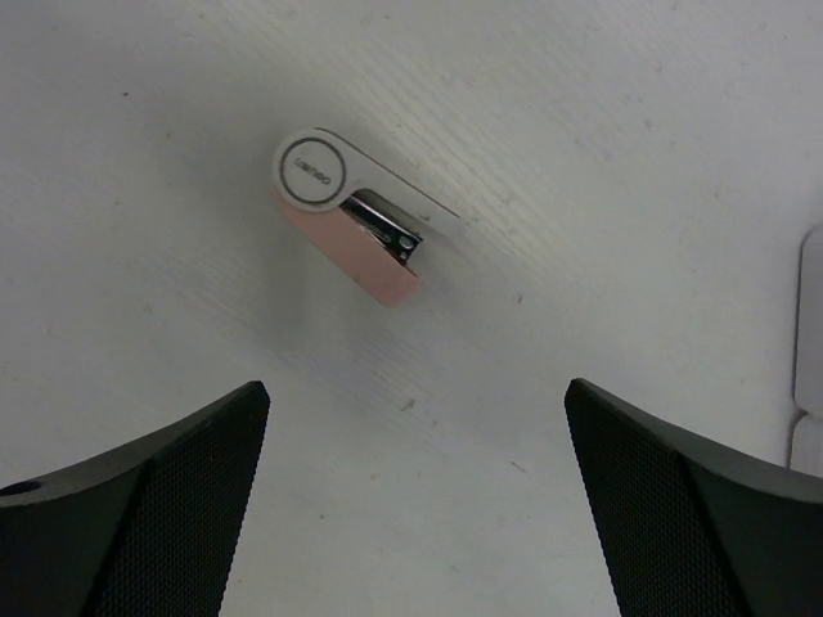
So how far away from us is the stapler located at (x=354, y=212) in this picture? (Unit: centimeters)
About 17.2 cm.
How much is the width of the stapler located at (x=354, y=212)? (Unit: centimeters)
About 3.5 cm.
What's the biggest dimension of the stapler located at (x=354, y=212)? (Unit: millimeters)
About 55 mm.
